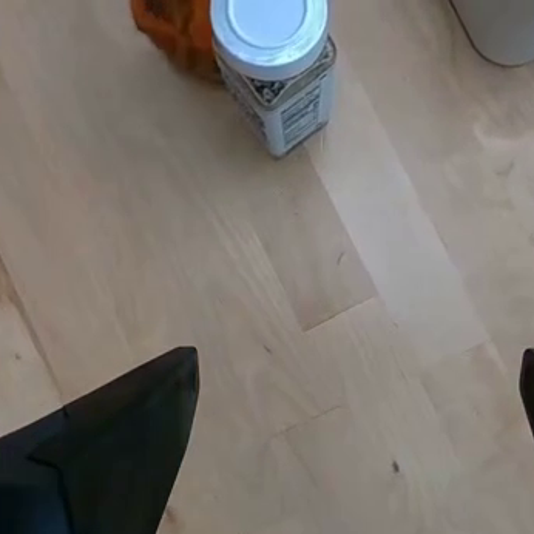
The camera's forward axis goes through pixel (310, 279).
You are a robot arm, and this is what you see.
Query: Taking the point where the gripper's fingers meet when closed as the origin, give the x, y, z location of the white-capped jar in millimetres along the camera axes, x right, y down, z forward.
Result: (-25, -106, 77)
